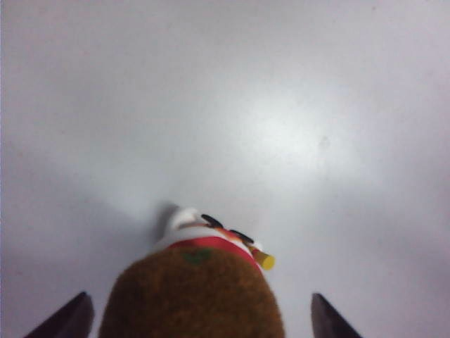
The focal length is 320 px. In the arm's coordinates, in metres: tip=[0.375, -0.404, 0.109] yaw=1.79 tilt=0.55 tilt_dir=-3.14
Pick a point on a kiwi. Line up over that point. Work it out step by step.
Kiwi: pixel (193, 296)
Going straight down, the gripper lands at: (199, 297)
Gap right in the picture ≈ -0.002 m
Gap up in the picture ≈ 0.009 m
Picture right, in the arm's axes = (cos(yaw), sin(yaw)) = (cos(1.79), sin(1.79)) = (-0.217, 0.976)
Picture up, in the arm's axes = (-sin(yaw), cos(yaw)) = (-0.976, -0.217)
Move = gap right × picture right + gap up × picture up = -0.002 × (-0.217, 0.976) + 0.009 × (-0.976, -0.217) = (-0.008, -0.004) m
Target = tip + move = (0.375, -0.404) + (-0.008, -0.004) = (0.367, -0.408) m
Length of the move = √((-0.008)² + (-0.004)²) = 0.009 m
Already lined up (within 0.02 m)? 0.009 < 0.02, so yes
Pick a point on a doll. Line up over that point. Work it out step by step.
Doll: pixel (211, 236)
Going straight down, the gripper lands at: (199, 297)
Gap right in the picture ≈ 0.007 m
Gap up in the picture ≈ 0.012 m
Picture right, in the arm's axes = (cos(yaw), sin(yaw)) = (cos(1.79), sin(1.79)) = (-0.217, 0.976)
Picture up, in the arm's axes = (-sin(yaw), cos(yaw)) = (-0.976, -0.217)
Move = gap right × picture right + gap up × picture up = 0.007 × (-0.217, 0.976) + 0.012 × (-0.976, -0.217) = (-0.013, 0.004) m
Target = tip + move = (0.375, -0.404) + (-0.013, 0.004) = (0.362, -0.400) m
Length of the move = √((-0.013)² + 0.004²) = 0.014 m
Already lined up (within 0.02 m)? 0.014 < 0.02, so yes
